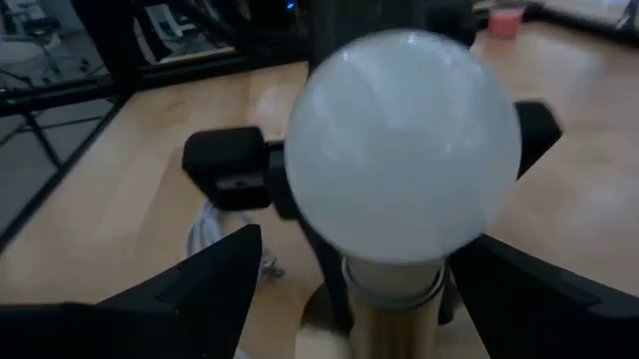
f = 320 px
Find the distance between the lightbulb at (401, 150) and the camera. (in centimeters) approximately 6.7 cm
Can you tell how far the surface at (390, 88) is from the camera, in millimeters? approximately 69 mm
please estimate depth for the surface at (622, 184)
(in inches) approximately 9.6 in
